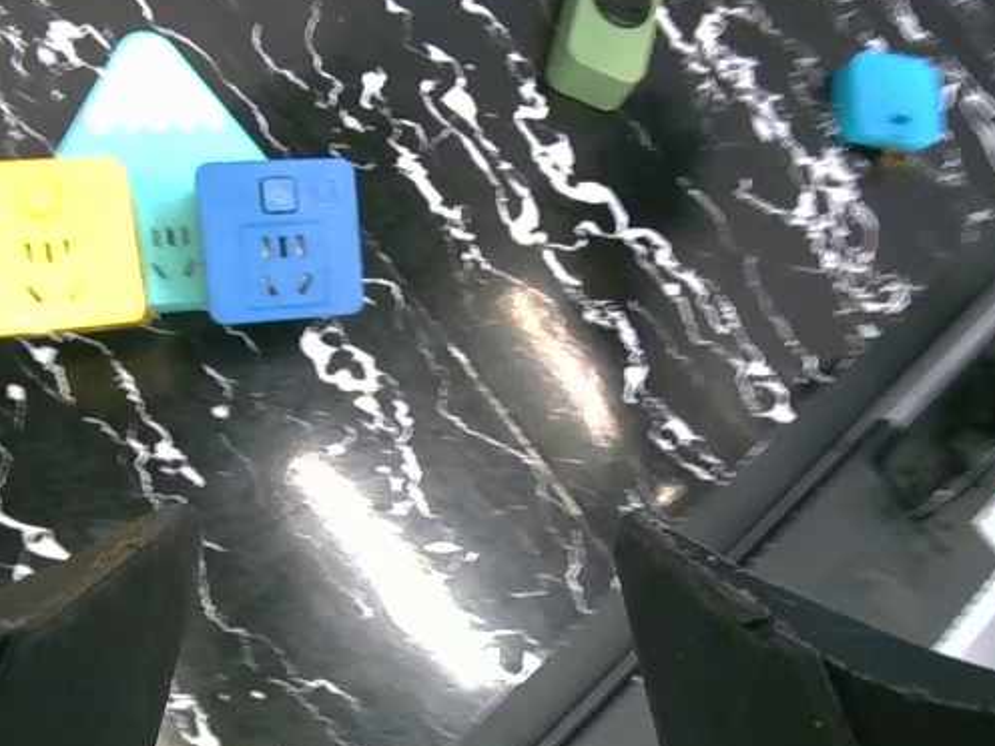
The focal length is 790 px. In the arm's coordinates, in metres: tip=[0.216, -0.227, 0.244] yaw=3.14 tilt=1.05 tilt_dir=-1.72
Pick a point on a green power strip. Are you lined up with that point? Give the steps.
Green power strip: at (600, 53)
Where the gripper would land if it went straight down: (293, 548)
Gap right in the image ≈ 0.149 m
Gap up in the image ≈ 0.261 m
Image right, in the arm's axes = (cos(yaw), sin(yaw)) = (cos(3.14), sin(3.14)) = (-1.000, 0.002)
Image up, in the arm's axes = (-sin(yaw), cos(yaw)) = (-0.002, -1.000)
Move = gap right × image right + gap up × image up = 0.149 × (-1.000, 0.002) + 0.261 × (-0.002, -1.000) = (-0.150, -0.261) m
New position = tip + move = (0.216, -0.227) + (-0.150, -0.261) = (0.066, -0.488) m
Length of the move = √((-0.150)² + (-0.261)²) = 0.301 m
Lined up (within 0.02 m)? 0.301 ≥ 0.02, so no
